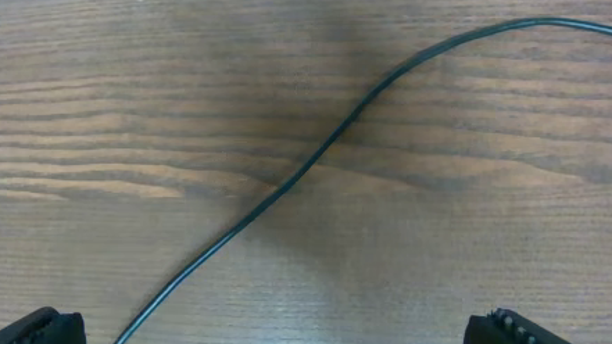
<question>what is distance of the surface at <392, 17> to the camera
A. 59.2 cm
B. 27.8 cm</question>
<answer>B</answer>
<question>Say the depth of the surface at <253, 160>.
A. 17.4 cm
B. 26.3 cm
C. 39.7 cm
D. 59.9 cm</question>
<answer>B</answer>
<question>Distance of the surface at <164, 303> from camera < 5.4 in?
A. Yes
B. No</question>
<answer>B</answer>
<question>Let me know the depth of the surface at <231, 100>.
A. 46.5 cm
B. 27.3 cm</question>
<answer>B</answer>
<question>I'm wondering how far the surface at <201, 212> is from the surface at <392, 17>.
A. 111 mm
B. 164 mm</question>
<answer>B</answer>
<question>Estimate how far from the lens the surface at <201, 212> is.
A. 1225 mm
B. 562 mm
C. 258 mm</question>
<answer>C</answer>
